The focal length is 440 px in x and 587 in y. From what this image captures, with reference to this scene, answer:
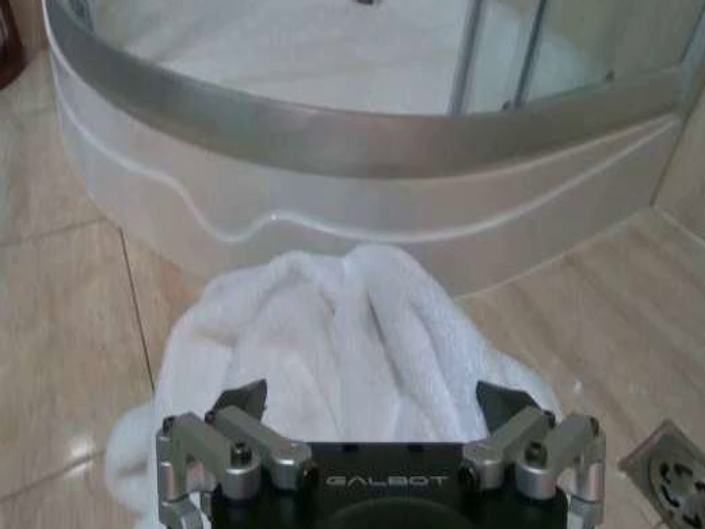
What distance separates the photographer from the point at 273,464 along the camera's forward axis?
12.8 centimetres

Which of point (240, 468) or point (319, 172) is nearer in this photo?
point (240, 468)

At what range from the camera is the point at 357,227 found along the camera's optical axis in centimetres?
52.3

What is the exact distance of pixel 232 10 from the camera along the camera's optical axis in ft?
2.81

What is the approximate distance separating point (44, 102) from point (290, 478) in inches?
36.40

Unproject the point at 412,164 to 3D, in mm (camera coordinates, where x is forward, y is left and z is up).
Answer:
(501, -68, 85)

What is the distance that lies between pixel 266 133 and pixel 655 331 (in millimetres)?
554

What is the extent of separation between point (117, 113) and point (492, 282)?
53.4cm

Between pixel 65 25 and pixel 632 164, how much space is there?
2.718 feet

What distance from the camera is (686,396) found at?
1.785 ft

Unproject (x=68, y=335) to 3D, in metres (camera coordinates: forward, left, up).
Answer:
(0.531, 0.345, -0.065)

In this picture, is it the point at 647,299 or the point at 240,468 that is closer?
the point at 240,468

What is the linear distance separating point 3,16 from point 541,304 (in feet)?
3.26

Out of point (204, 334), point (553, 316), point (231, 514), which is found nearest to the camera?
point (231, 514)

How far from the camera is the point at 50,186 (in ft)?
2.25

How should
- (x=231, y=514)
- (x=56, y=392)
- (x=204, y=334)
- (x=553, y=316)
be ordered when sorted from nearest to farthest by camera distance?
(x=231, y=514)
(x=204, y=334)
(x=56, y=392)
(x=553, y=316)

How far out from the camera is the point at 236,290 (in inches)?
15.43

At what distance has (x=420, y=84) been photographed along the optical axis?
0.73 metres

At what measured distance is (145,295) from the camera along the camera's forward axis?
57.2 centimetres

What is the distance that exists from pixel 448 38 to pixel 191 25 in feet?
1.57

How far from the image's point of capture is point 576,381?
0.54 metres

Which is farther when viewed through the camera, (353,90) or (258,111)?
(353,90)

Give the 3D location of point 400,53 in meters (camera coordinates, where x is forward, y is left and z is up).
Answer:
(0.786, -0.086, 0.284)
